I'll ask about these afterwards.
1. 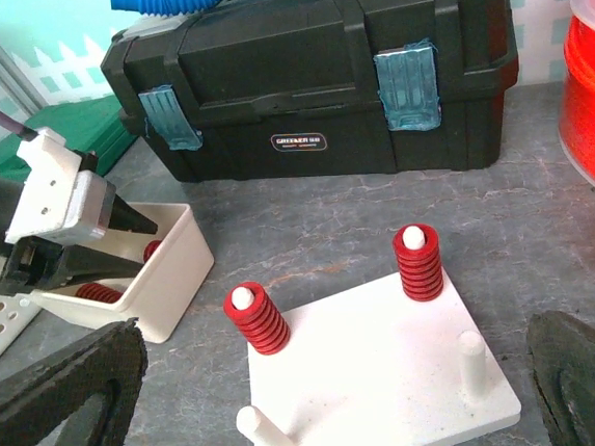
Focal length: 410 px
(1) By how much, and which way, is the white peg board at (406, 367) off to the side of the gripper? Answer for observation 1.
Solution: right 5 cm
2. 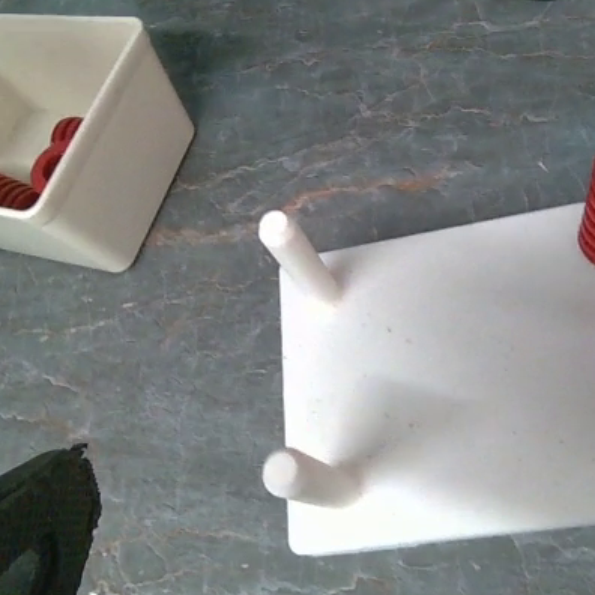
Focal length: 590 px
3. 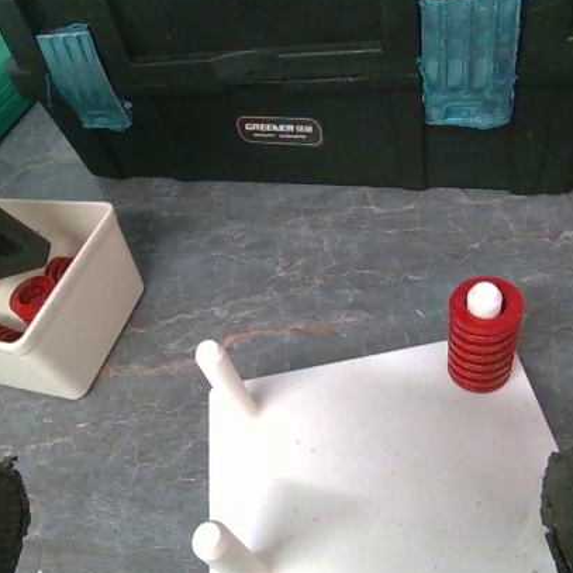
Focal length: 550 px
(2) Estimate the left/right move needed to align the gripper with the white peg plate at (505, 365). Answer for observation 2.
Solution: right 5 cm
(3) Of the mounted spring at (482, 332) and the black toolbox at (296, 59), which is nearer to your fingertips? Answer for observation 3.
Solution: the mounted spring
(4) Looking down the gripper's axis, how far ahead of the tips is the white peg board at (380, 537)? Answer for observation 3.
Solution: 9 cm
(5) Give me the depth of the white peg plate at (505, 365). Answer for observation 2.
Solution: 21 cm
